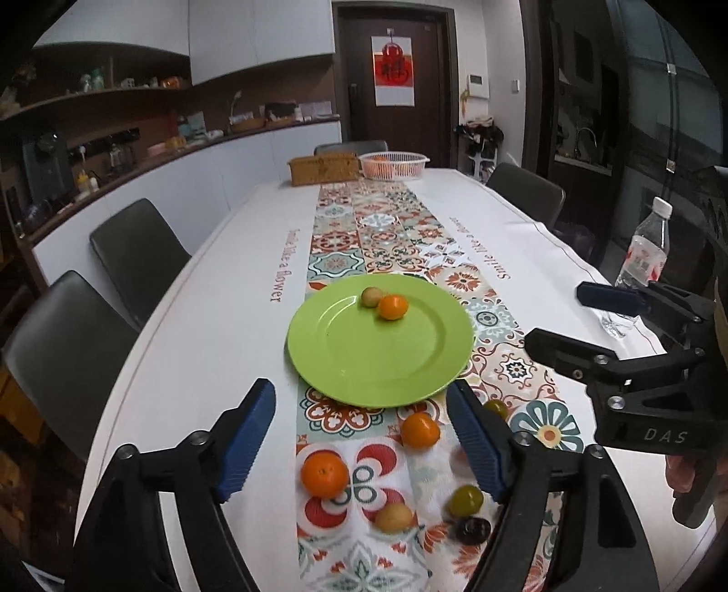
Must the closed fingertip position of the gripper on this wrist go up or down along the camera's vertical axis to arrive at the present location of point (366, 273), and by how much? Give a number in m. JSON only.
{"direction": "up", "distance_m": 0.092}

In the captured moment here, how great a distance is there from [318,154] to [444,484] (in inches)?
48.02

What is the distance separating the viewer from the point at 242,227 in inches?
26.23

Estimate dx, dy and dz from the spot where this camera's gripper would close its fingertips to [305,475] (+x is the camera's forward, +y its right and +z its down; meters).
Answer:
(0.055, -0.042, 0.092)

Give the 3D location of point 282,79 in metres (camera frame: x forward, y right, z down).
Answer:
(1.468, -0.572, -1.670)

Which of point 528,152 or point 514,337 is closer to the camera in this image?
point 514,337

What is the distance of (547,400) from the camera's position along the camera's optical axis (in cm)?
24.3

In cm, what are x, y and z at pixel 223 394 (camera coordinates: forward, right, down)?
(28.0, -15.6, 9.6)

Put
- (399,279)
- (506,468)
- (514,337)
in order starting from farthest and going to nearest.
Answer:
(399,279) → (514,337) → (506,468)

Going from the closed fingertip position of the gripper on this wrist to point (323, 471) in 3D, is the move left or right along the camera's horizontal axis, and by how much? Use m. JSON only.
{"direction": "left", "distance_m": 0.028}

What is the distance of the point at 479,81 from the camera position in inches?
60.16

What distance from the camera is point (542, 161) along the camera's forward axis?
143.2cm

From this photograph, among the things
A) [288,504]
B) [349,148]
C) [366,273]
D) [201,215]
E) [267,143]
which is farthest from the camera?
[267,143]

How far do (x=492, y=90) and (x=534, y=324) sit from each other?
226.7 centimetres

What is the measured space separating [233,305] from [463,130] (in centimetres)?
215.4

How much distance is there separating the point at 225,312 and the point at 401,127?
2.247 metres

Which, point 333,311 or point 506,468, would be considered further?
point 333,311

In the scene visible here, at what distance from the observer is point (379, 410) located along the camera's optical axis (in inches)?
10.17

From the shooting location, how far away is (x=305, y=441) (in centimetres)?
23.7

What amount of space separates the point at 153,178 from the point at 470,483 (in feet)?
4.732

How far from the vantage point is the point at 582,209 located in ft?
5.515

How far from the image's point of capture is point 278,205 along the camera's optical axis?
779 mm

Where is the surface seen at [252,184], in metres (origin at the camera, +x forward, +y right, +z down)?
(1.725, -0.764, -0.881)

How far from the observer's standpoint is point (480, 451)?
0.079 metres

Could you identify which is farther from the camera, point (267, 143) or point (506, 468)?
point (267, 143)

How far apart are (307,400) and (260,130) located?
1.899m

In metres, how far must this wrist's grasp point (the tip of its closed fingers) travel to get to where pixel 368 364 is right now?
0.171
